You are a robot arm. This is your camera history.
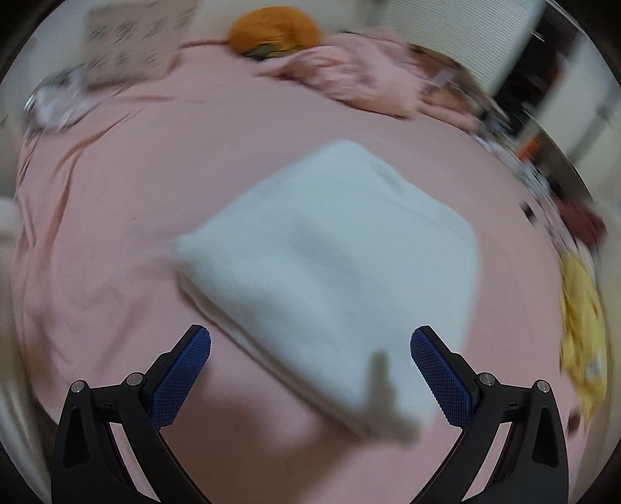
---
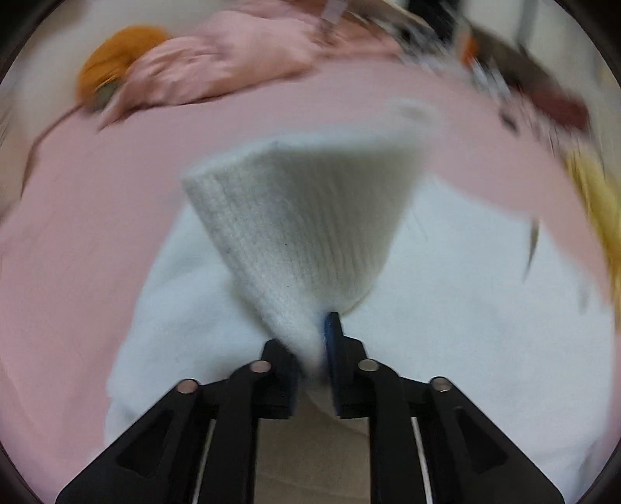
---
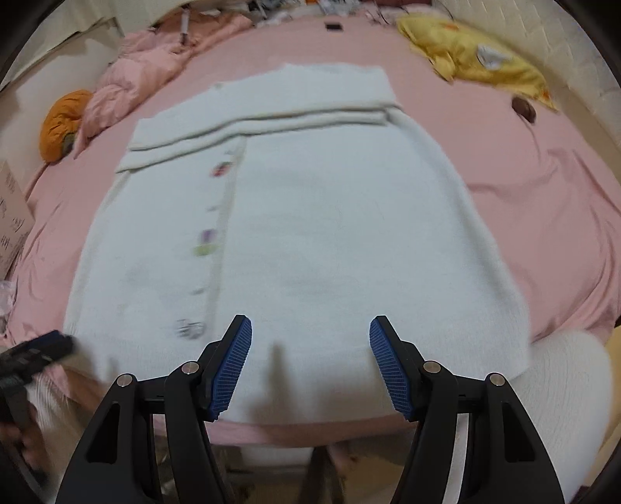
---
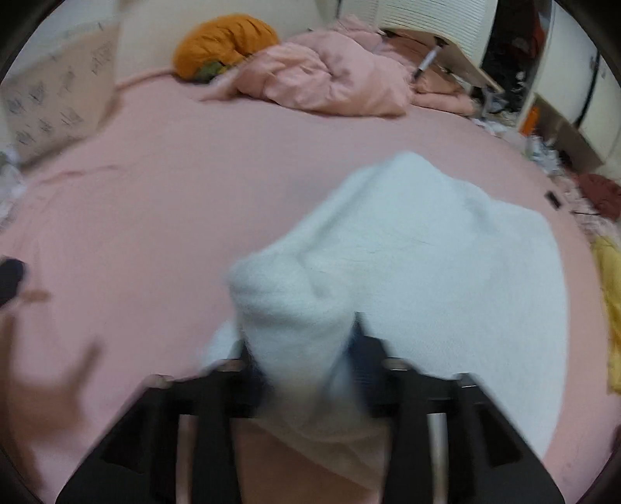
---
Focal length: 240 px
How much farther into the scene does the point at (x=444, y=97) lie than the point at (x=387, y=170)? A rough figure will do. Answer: 520mm.
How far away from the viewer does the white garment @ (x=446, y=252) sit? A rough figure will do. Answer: 119mm.
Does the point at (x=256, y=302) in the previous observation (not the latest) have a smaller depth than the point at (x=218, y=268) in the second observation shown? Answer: No.
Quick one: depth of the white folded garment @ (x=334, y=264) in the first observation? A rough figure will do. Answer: 155mm.
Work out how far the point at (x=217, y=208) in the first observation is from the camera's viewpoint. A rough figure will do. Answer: 227mm.
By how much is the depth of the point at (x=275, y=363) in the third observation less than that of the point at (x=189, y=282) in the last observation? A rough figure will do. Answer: 22mm.
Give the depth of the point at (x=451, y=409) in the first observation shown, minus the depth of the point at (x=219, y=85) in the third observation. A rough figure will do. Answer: -301mm.
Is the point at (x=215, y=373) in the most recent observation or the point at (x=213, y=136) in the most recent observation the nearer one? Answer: The point at (x=215, y=373) in the most recent observation.
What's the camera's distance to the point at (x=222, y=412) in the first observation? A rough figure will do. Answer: 140mm.
